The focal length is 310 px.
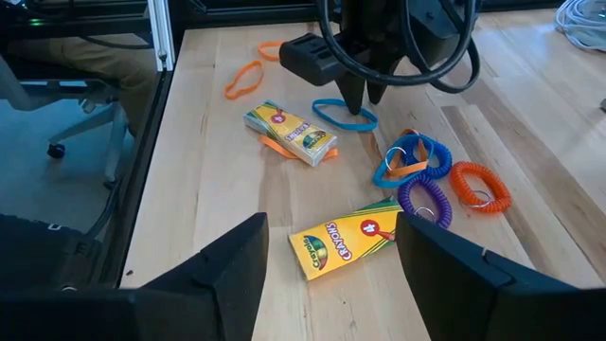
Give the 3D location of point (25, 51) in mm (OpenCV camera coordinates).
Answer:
(-887, -367, 940)

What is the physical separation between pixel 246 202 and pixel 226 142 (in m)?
0.079

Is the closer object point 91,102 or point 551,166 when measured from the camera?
point 551,166

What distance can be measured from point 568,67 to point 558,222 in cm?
26.7

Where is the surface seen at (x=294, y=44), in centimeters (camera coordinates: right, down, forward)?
(-1.3, -10.4, 25.4)

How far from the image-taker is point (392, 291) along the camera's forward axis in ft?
0.736

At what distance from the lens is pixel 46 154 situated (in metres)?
1.381

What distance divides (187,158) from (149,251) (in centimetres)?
9.8

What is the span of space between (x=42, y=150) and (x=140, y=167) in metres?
1.546

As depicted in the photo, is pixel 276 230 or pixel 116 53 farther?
pixel 116 53

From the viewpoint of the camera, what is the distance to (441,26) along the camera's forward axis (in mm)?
229

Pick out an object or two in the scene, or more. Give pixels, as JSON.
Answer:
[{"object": "blue band", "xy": [346, 116]}]

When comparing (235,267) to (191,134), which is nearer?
(235,267)

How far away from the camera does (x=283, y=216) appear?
0.866ft

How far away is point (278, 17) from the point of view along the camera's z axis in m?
0.473

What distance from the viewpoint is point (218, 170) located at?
0.295 m

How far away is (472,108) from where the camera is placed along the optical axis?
0.353 metres

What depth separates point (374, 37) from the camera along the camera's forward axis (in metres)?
0.261
